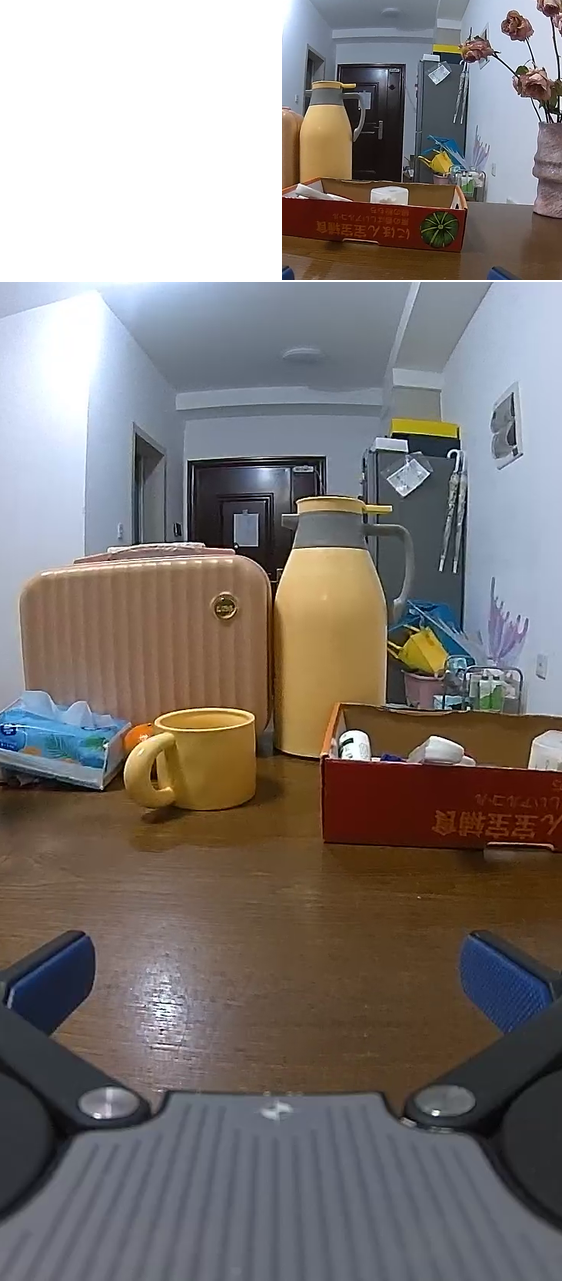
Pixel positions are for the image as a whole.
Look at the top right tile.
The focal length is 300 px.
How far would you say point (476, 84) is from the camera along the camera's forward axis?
288.9cm

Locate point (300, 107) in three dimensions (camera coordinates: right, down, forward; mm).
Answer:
(-1510, -457, 3529)

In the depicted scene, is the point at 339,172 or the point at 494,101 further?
the point at 494,101

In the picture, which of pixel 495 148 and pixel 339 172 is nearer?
pixel 339 172

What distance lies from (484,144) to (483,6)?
50.36 inches

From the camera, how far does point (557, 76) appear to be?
3.815 feet

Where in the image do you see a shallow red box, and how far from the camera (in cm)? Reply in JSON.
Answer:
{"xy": [369, 226], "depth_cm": 44.2}

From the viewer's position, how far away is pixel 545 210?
2.323ft

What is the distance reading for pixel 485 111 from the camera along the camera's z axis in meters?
2.47

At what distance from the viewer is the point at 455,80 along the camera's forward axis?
3324mm

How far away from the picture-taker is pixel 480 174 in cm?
224.7

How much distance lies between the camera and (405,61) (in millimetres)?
4979

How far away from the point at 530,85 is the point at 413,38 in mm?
4584

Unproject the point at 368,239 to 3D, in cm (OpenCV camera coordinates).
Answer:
(-8.4, 15.5, 44.3)

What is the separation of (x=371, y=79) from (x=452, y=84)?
2.08m

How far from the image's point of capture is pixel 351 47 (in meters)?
4.95

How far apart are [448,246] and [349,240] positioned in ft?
0.53

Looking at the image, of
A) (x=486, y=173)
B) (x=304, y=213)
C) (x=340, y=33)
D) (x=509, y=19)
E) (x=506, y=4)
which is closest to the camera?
(x=304, y=213)
